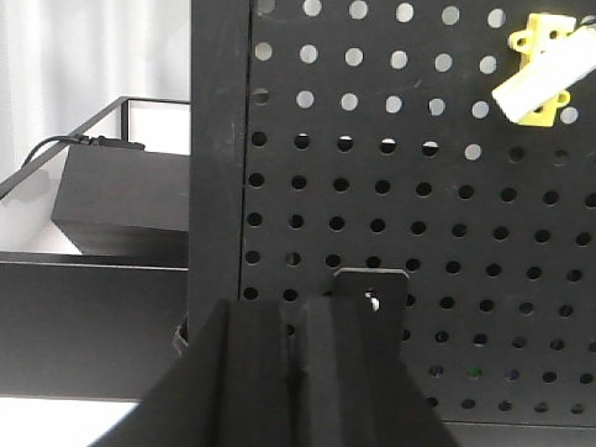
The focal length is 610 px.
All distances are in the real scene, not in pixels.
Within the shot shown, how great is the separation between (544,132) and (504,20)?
0.044m

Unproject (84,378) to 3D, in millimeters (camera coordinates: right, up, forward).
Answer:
(-100, -73, 292)

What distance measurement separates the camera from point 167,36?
34.93 inches

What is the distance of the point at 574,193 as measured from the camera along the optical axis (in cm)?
22.9

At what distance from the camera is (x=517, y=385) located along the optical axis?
26.2 centimetres

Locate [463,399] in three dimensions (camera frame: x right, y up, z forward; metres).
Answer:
(0.070, -0.074, 0.264)

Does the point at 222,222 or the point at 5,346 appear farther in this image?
the point at 5,346

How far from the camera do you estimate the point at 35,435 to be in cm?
28.0

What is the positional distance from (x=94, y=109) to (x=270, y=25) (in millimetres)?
816

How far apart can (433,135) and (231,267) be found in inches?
3.56

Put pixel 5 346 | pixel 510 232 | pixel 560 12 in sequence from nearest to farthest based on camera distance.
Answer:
pixel 560 12, pixel 510 232, pixel 5 346

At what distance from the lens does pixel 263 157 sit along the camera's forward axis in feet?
0.723

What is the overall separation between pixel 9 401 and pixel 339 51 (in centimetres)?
22.6

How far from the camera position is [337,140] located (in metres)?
0.220

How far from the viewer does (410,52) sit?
20.8 centimetres

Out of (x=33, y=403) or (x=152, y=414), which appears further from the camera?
(x=33, y=403)

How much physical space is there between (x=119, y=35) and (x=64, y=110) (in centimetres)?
14.3

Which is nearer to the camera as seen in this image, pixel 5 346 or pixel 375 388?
pixel 375 388

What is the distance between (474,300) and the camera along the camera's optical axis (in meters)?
0.247

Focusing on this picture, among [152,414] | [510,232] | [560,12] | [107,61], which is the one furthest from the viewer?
[107,61]

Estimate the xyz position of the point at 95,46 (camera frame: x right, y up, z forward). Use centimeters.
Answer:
(-30.9, 27.1, 91.6)

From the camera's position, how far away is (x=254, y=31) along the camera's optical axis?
204mm

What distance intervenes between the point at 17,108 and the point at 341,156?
2.808ft
